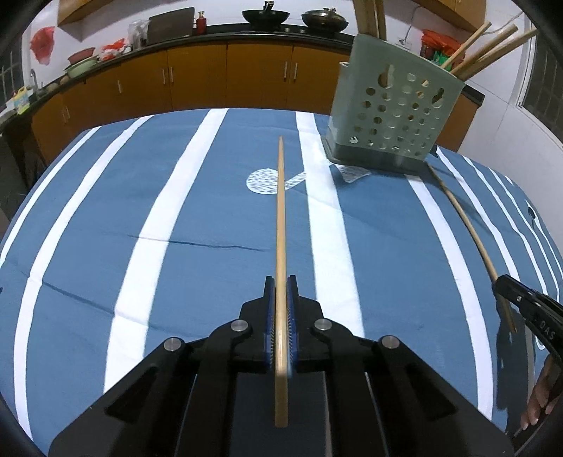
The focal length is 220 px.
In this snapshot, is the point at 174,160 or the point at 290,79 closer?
the point at 174,160

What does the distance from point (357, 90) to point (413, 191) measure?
130 mm

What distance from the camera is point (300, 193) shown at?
18.9 centimetres

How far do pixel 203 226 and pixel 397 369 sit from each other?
0.150 meters

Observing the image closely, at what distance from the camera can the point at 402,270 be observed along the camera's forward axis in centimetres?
14.8

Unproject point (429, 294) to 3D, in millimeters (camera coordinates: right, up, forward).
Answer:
(116, -52, 135)

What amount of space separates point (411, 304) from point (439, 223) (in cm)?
11.2

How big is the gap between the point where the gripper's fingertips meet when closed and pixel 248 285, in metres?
0.020

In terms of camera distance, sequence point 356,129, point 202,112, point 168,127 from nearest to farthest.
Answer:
point 356,129 < point 168,127 < point 202,112

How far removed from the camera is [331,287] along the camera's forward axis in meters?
0.136

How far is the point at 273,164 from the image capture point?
213 mm

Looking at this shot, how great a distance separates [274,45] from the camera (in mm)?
909

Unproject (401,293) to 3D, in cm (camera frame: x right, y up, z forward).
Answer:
(8.8, -4.8, 13.5)

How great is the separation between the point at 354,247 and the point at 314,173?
91 millimetres

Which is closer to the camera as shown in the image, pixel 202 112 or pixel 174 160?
pixel 174 160

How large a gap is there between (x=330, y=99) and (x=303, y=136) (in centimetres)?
120.2

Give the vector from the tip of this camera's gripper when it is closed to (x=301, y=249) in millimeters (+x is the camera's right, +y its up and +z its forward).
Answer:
(15, 20, 22)

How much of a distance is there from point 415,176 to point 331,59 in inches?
46.76

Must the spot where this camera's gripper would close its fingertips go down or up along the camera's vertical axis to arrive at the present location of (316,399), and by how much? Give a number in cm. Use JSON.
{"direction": "down", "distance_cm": 5.8}

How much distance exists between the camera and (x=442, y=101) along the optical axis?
15.3cm

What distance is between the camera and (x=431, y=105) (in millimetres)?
160

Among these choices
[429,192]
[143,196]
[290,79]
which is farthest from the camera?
[290,79]

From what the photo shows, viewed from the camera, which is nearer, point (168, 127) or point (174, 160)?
point (174, 160)

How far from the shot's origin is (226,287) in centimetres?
12.9

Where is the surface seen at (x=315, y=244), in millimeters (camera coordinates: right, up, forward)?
(26, -12, 156)

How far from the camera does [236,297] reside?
0.126 metres

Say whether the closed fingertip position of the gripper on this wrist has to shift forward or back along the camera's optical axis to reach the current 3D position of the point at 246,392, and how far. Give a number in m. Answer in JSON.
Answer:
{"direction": "back", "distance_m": 0.040}
